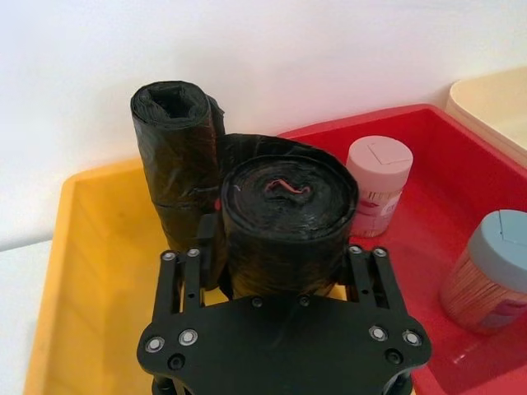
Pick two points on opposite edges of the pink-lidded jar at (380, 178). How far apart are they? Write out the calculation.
Real span ≈ 9.3 cm
Opposite edges: (380, 136), (380, 234)
Span in pixels = 234 - 136 = 98 px
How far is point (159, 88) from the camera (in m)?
0.185
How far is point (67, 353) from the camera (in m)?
0.195
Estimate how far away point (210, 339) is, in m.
0.105
